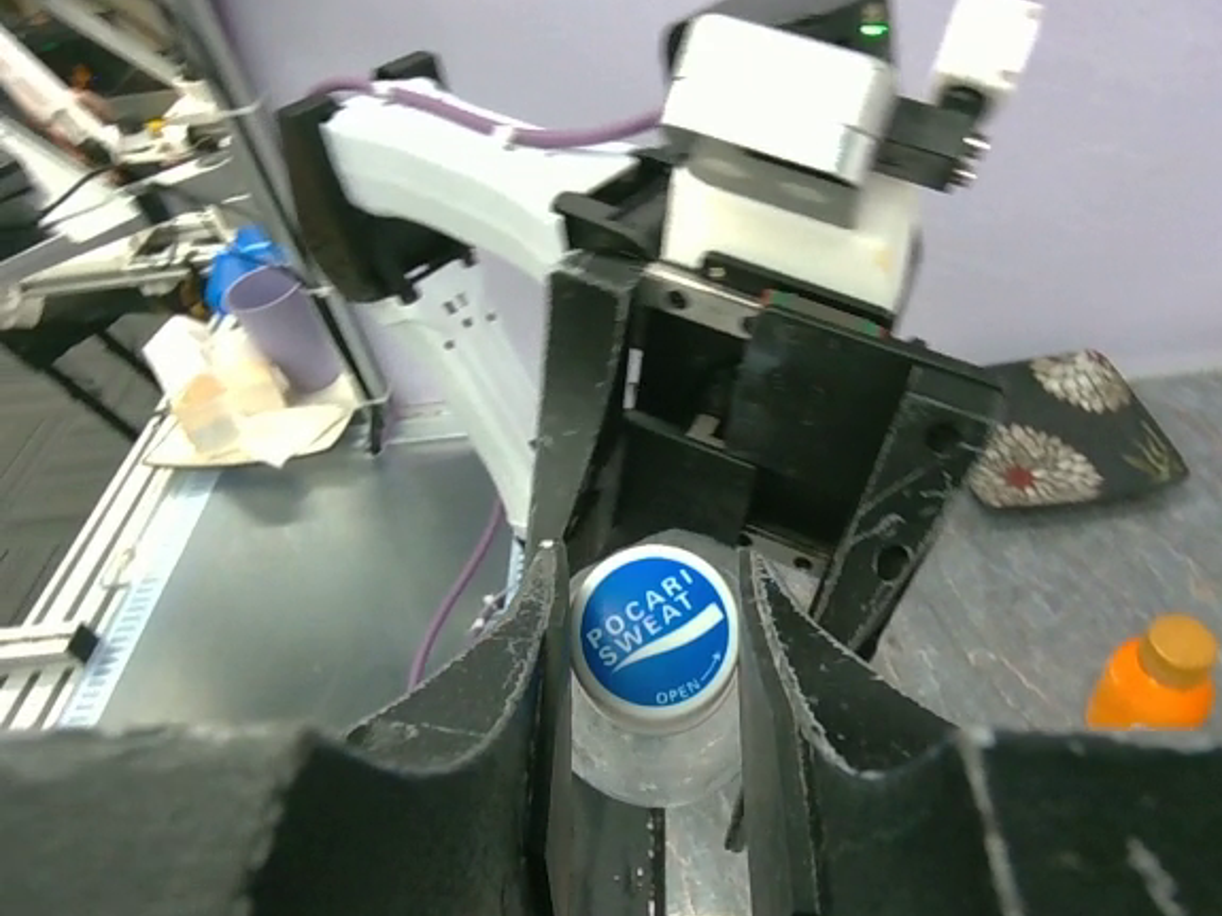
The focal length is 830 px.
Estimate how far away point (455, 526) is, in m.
0.800
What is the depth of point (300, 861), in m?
0.031
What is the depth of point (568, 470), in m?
0.211
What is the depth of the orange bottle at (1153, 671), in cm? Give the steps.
Physical size ~ 6.7 cm
Edge pixels: (1101, 671), (1214, 671)
Size in pixels = 1214 - 1101 = 113 px
Distance from the camera = focal length * physical size / size in pixels = 830 * 6.7 / 113 = 49.2 cm
